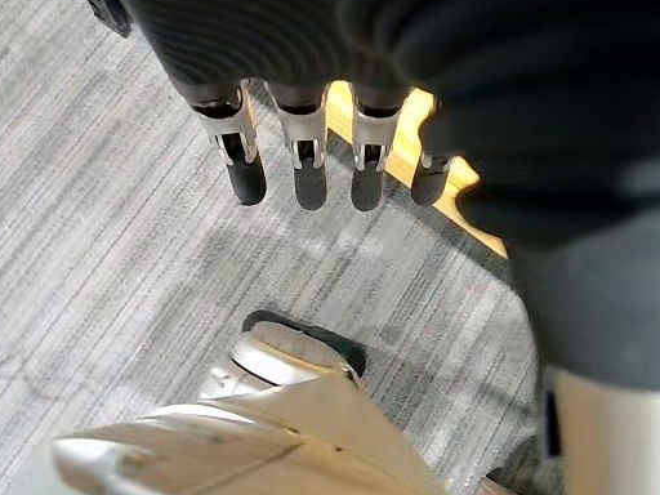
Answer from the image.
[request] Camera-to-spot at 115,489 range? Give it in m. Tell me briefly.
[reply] Looks like 0.075 meters.
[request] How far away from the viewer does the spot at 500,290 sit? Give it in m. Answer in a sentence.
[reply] I'd say 0.582 meters.
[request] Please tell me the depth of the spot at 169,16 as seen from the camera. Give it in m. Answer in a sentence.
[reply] It's roughly 0.072 meters from the lens.
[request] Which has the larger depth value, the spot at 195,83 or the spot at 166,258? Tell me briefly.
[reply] Looks like the spot at 166,258.
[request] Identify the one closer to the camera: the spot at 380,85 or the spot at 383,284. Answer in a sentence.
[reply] The spot at 380,85 is closest.
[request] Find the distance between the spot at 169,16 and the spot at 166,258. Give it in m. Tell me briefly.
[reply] 0.509 meters
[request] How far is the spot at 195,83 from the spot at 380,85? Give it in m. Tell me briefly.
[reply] approx 0.042 meters
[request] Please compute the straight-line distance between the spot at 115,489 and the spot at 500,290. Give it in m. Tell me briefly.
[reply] Roughly 0.590 meters in a straight line.
